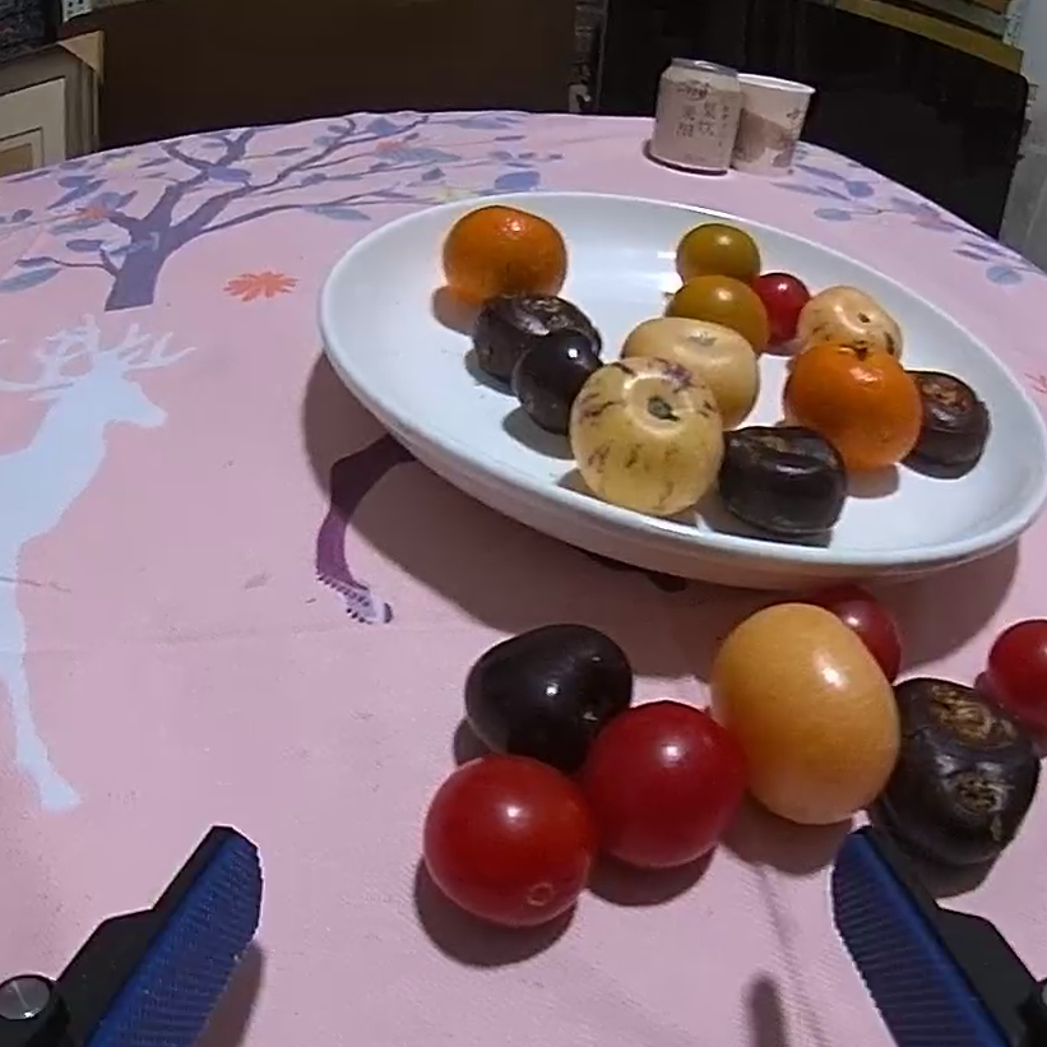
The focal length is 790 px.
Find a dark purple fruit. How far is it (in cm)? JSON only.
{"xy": [549, 694], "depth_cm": 14.6}
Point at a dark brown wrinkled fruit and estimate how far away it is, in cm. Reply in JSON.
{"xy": [963, 764], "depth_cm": 14.6}
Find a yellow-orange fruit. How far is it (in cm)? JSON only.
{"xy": [804, 712], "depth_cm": 13.7}
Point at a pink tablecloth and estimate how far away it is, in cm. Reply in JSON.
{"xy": [45, 681], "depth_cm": 15.9}
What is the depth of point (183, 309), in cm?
29.4
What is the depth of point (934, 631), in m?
0.20
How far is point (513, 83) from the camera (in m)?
1.15
